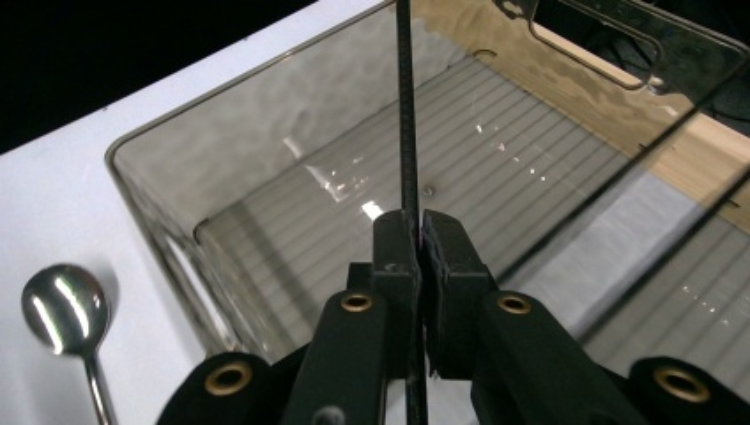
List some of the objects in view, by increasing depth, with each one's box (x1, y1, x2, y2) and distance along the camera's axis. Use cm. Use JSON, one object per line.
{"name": "silver metal spoon", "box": [21, 264, 115, 425], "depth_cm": 19.3}
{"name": "clear plastic bin", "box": [108, 0, 750, 361], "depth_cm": 23.4}

